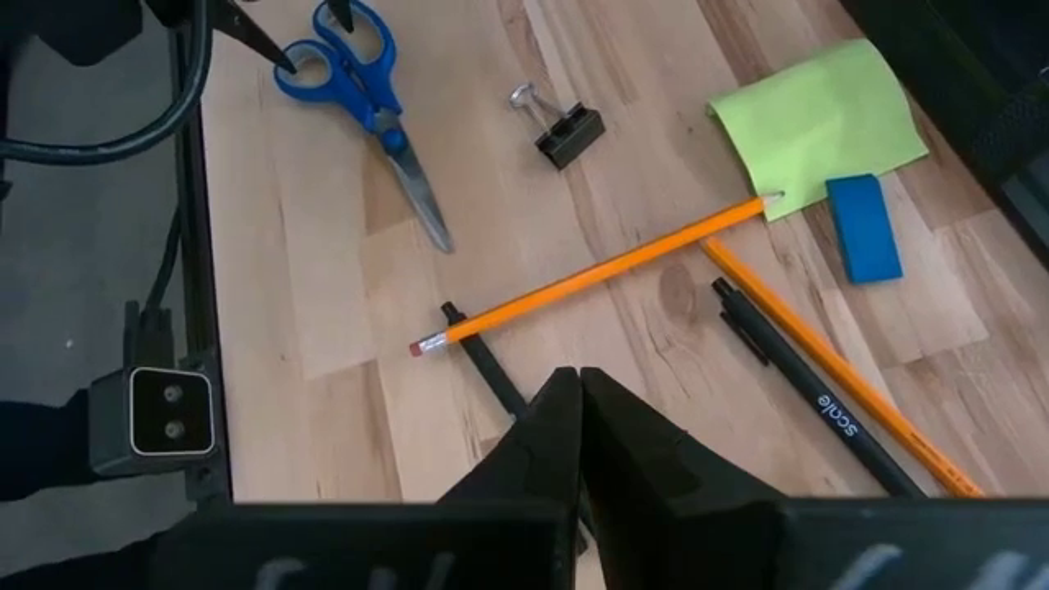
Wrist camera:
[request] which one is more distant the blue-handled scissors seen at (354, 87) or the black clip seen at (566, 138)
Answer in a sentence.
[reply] Between the blue-handled scissors seen at (354, 87) and the black clip seen at (566, 138), the one lying at greater depth is the blue-handled scissors.
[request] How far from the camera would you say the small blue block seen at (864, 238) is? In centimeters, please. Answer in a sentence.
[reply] Relative to the camera, the small blue block seen at (864, 238) sits at a depth of 22.8 cm.
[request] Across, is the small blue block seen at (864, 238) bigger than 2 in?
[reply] no
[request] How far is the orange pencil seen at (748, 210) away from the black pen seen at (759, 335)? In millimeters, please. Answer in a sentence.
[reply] A string stretched from the orange pencil seen at (748, 210) to the black pen seen at (759, 335) would measure 57 mm.
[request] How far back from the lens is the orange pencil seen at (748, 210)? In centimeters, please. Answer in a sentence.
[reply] The orange pencil seen at (748, 210) appears at a camera distance of 24.1 cm.
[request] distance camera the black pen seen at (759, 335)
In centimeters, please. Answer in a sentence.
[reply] The estimated depth of the black pen seen at (759, 335) from the camera is 22.8 cm.
